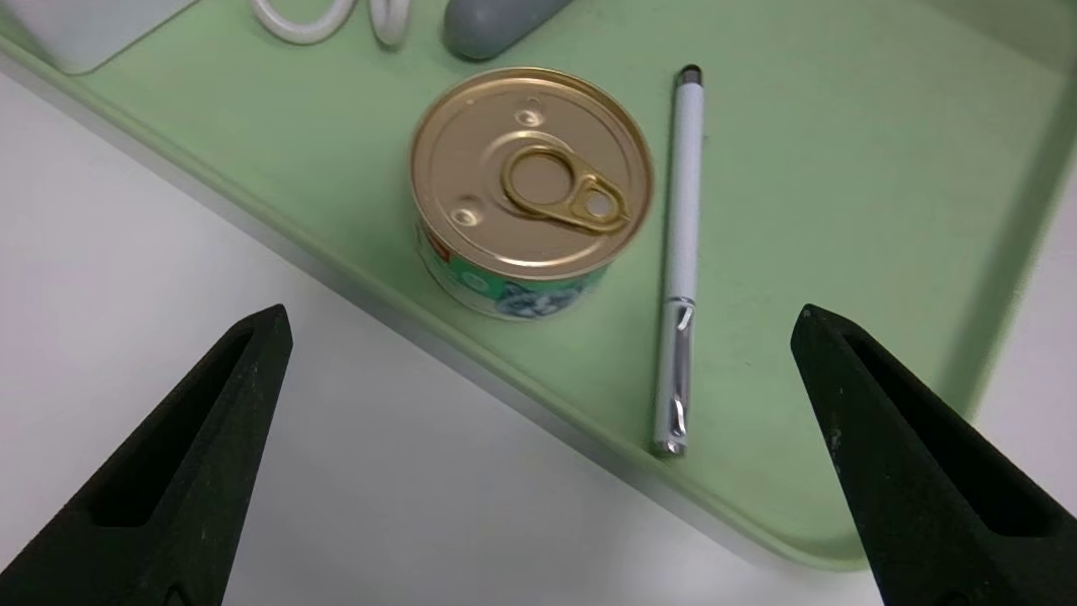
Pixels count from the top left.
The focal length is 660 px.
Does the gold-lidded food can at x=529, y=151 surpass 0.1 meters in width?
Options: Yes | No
No

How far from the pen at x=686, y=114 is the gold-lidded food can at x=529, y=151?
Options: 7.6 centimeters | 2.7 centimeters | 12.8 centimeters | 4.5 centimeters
7.6 centimeters

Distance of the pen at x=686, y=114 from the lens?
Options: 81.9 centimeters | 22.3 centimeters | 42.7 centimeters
22.3 centimeters

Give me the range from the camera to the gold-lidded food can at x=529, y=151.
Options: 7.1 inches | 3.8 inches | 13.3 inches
7.1 inches

